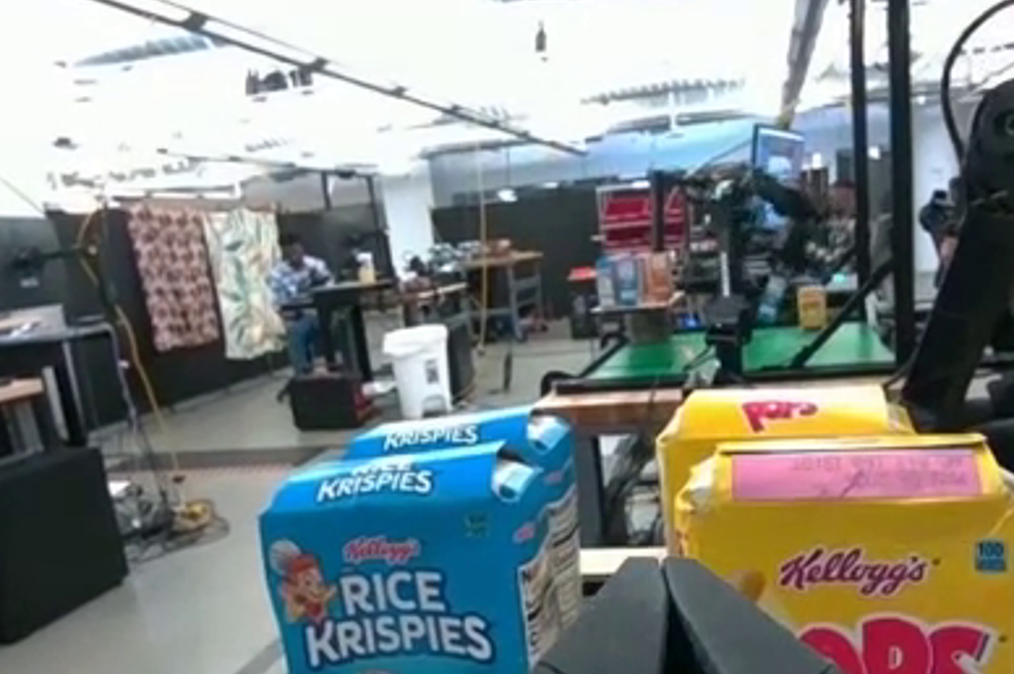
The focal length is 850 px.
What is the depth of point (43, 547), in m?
3.236
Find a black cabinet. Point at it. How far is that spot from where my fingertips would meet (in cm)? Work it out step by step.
Where the fingertips would meet: at (669, 599), depth ≈ 11.0 cm
Black cabinet: at (19, 536), depth ≈ 314.1 cm
Forward = object depth - fingertip depth = 314.1 - 11.0 = 303.1 cm
Right of the fingertips ≈ -215.0 cm
Down from the fingertips ≈ 30.0 cm
Straight-line distance = √(forward² + right² + down²) = √(303.1² + (-215.0)² + 30.0²) = 372.8 cm
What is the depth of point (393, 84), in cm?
509.6
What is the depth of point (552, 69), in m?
5.117
